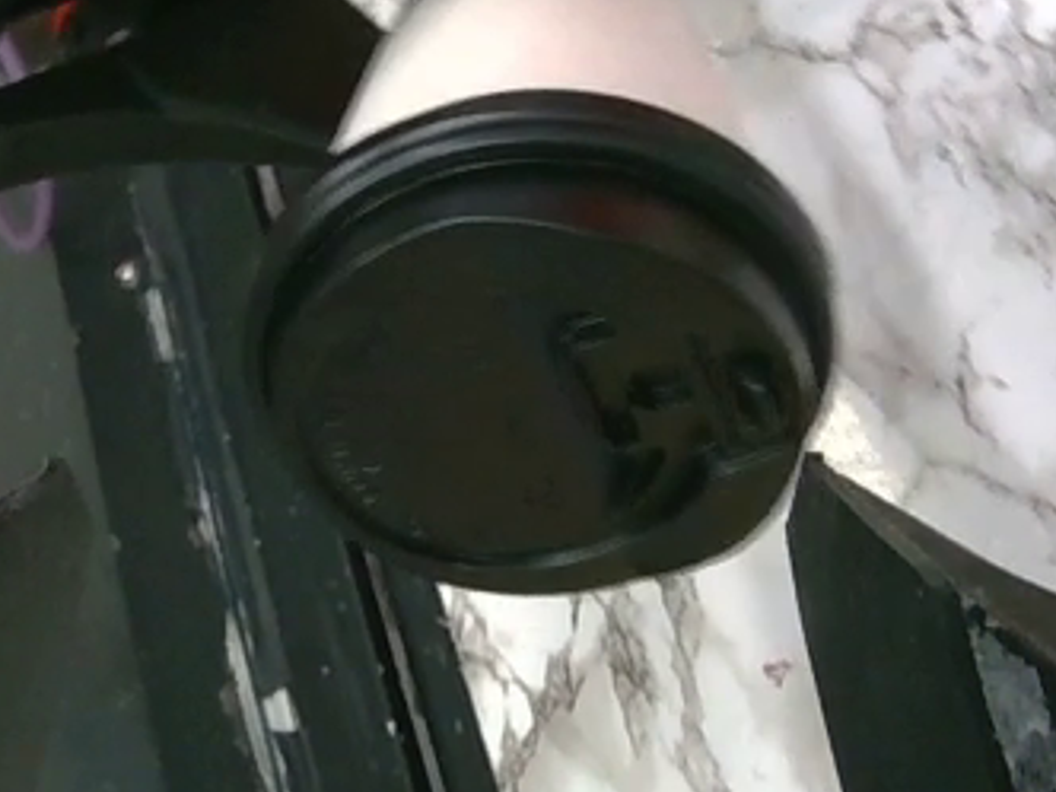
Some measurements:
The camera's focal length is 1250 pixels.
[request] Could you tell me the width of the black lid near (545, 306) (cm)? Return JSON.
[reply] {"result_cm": 8.2}
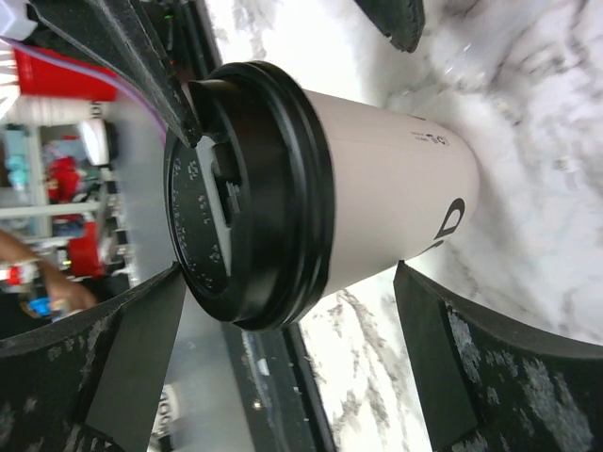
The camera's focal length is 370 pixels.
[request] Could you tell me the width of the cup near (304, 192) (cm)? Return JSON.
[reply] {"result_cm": 10.3}
